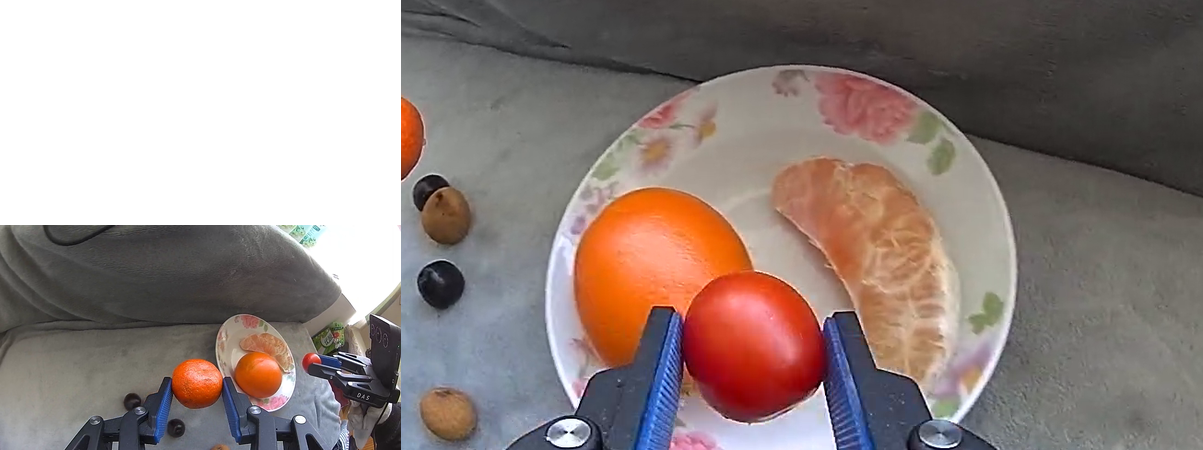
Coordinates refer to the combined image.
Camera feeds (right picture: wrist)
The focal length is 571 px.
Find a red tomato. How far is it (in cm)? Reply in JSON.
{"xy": [753, 344], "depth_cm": 10.8}
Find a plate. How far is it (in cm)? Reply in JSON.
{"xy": [972, 190], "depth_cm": 20.1}
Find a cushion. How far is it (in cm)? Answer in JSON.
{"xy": [1159, 318], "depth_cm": 18.0}
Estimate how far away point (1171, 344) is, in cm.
17.3
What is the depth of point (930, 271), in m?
0.17
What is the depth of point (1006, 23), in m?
0.18
